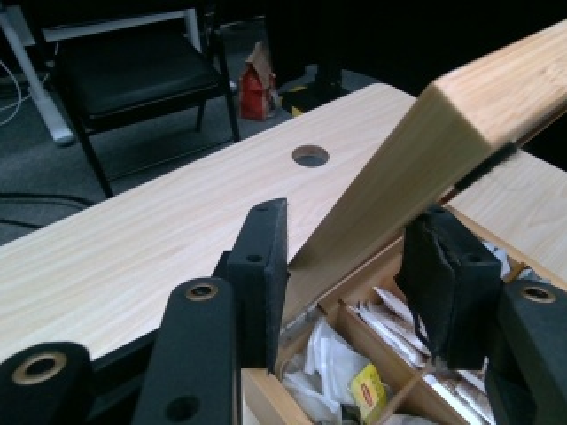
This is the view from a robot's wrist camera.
1. If you measured straight from the spot at pixel column 516, row 200 to the spot at pixel column 505, row 406 with a ruler, what would you get?
Options: 9.0 in | 12.7 in | 25.7 in | 18.1 in
18.1 in
2. If you measured straight from the spot at pixel column 337, row 181 to the spot at pixel column 291, row 386 with a ruler, what would you get?
Options: 16.8 in | 11.5 in
11.5 in
3. If you measured straight from the spot at pixel column 172, row 192 to the spot at pixel column 335, row 117 with a ruler, what would you get?
Options: 7.3 in | 5.0 in | 10.6 in
10.6 in
4. Seen from the camera, which is farther off, the spot at pixel column 172, row 192 or the spot at pixel column 291, row 386?
Options: the spot at pixel column 291, row 386 | the spot at pixel column 172, row 192
the spot at pixel column 172, row 192
5. Camera-to-spot at pixel column 505, row 406 range?
Options: 22.5 in | 2.6 in | 10.9 in | 5.3 in
2.6 in
